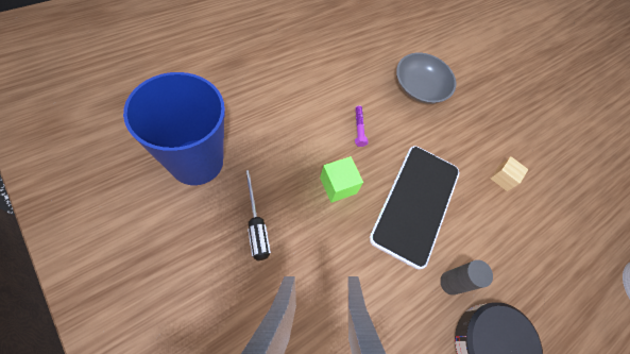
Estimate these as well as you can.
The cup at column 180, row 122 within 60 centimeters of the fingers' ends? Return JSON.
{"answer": true}
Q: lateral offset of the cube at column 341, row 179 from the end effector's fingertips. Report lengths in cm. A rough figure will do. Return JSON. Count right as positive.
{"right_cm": 1}
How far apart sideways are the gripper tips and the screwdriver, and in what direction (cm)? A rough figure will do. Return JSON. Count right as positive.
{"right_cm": -8}
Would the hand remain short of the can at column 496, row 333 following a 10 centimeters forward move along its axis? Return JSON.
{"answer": true}
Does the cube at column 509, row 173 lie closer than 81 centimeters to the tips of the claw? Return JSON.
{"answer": true}
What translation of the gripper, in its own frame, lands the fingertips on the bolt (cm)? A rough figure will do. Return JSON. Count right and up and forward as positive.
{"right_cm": 4, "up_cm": 4, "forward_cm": 32}
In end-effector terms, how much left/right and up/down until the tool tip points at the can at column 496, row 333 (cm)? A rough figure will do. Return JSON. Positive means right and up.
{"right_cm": 17, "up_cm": -15}
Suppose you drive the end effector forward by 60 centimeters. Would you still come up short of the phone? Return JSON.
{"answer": false}
